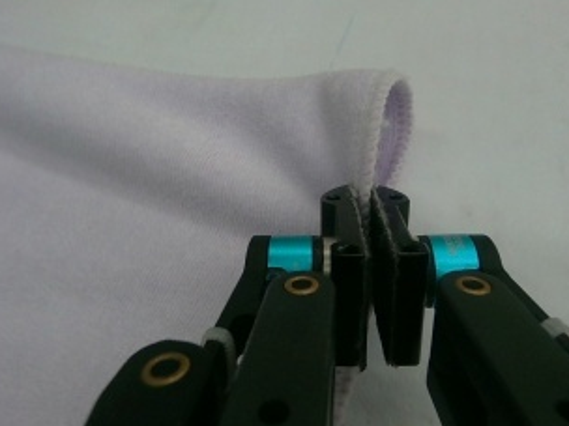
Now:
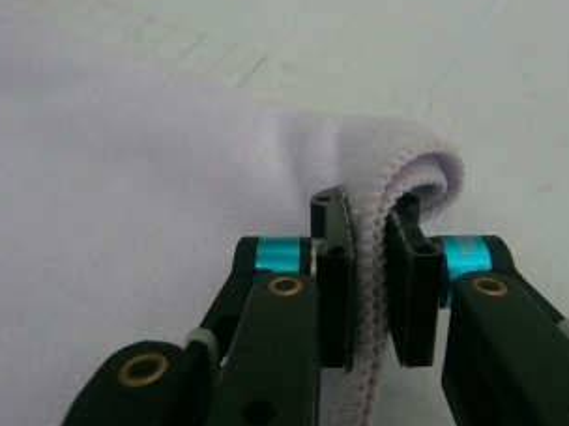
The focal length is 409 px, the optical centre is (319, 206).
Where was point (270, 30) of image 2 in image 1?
out of view
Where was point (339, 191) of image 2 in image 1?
moved
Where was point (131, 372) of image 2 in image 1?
on the gripper
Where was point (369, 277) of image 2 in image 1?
moved
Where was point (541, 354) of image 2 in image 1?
on the gripper
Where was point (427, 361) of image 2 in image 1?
on the gripper
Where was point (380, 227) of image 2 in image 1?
moved
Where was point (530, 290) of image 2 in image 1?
on the gripper
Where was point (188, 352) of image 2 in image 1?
on the gripper
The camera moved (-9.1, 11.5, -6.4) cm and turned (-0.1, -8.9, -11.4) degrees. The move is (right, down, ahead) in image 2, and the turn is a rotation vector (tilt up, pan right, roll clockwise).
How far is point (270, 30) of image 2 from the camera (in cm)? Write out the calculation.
Same point in image 1: out of view, so can't triangulate
Depth by eye: about 19.5 cm
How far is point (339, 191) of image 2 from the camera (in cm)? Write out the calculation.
Same point in image 1: it moved, so can't triangulate
Depth by eye: about 10.5 cm
